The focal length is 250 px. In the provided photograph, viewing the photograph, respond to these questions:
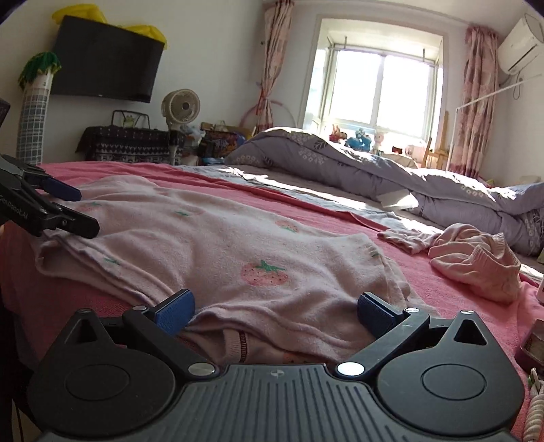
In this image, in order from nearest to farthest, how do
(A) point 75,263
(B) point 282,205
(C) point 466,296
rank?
(A) point 75,263
(C) point 466,296
(B) point 282,205

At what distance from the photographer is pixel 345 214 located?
0.53 meters

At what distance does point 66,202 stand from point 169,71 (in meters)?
2.03

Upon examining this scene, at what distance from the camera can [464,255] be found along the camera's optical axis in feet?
0.98

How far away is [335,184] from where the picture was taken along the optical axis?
1083 mm

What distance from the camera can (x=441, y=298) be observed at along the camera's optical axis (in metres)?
0.22

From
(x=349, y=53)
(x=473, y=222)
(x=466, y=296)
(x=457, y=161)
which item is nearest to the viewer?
(x=466, y=296)

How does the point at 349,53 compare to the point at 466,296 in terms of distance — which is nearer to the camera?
the point at 466,296

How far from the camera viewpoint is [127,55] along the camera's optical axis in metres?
1.18

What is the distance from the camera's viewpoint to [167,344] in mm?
66

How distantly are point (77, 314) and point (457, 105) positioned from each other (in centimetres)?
285.7

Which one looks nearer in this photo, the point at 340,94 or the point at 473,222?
the point at 473,222

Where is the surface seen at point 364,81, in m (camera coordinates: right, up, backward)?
(1.148, 2.027, -2.784)

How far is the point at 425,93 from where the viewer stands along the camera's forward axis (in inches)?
94.86

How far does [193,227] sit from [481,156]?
2489 mm

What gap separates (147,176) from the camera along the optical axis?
528mm

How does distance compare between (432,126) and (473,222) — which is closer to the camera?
(473,222)

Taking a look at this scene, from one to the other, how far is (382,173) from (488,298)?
2.773 feet

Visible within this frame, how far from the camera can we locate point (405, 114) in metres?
2.63

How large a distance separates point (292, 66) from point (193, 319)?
2.99 m

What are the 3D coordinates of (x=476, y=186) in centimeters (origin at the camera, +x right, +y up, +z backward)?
(84.6, 20.2, -82.2)

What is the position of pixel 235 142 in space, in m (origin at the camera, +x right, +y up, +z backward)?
(-0.382, 0.848, -2.219)

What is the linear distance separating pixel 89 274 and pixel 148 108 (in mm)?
2001
